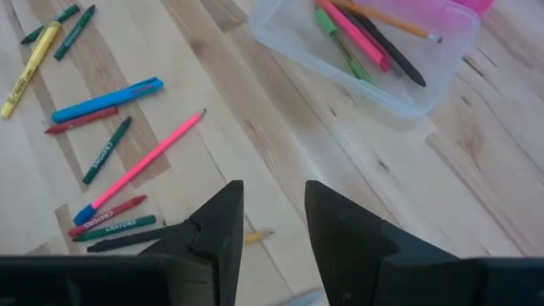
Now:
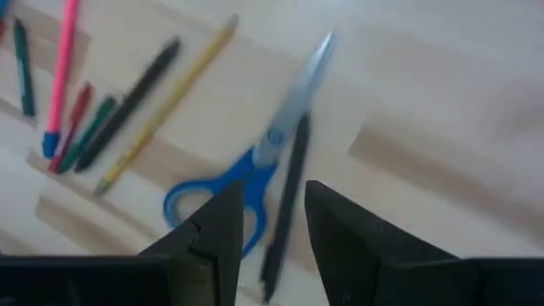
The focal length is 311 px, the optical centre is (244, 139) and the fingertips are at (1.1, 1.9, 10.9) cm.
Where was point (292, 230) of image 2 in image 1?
out of view
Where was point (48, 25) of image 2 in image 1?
[146, 135]
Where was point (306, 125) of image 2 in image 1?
out of view
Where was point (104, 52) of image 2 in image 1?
[170, 183]
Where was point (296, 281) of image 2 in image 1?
out of view
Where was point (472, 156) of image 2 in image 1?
out of view
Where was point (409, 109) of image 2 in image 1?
out of view
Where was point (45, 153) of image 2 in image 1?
[76, 218]
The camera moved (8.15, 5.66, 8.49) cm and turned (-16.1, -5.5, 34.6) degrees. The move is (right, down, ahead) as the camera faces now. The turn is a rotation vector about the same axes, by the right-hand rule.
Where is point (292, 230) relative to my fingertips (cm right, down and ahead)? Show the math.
Same point in image 1: out of view, so can't triangulate
Depth by eye ≈ 22.7 cm
Right of the camera = (x − centre x) × depth / focal length = (292 − 244) × 22.7 / 311 = 3.5 cm
Down from the camera = (y − centre y) × depth / focal length = (230 − 139) × 22.7 / 311 = 6.6 cm
Offset = (right, down, depth) − fingertips = (3.5, 6.6, 22.7) − (1.1, 1.9, 10.9) = (2.4, 4.7, 11.8) cm
Between the fingers? no
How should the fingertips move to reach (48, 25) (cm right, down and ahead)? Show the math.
Same point in image 1: (146, 135)
Lens distortion: small
Corrected for the turn = (146, 135) rotated by (16.1, 5.5, -34.6) degrees = (164, 100)
Disparity in x = 164 − 48 = 116 px
Pixels from centre = 164 − 244 = -80 px
Depth = (focal length × move right − pixels from centre × move ahead) / disparity = (311 × 8.15 − (-80) × 8.49) / 116 = (2534.65 − (-679.2)) / 116 = 3213.85 / 116 = 27.7 cm
Right of the camera ≈ -17.8 cm
Down from the camera ≈ -10.4 cm
Offset = (right, down, depth) − fingertips = (-17.8, -10.4, 27.7) − (1.1, 1.9, 10.9) = (-18.9, -12.3, 16.8) cm
Between the fingers? no
